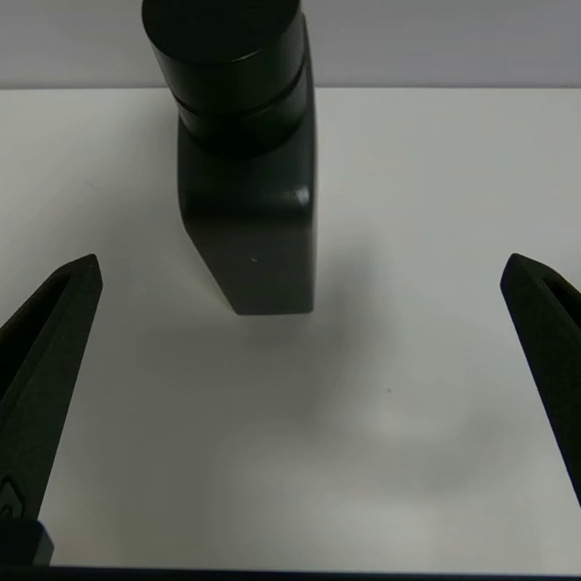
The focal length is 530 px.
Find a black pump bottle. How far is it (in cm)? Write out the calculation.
Position in the image: (250, 218)
Opposite edges: (177, 161), (316, 147)
Size in the image = √((316 - 177)² + (161 - 147)²) = 140 px
Real size ≈ 3.5 cm
Depth = focal length × real size / size in the image = 530 × 3.5 / 140 = 13.2 cm
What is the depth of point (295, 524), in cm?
21.5
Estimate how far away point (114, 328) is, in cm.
25.4
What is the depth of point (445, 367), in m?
0.23
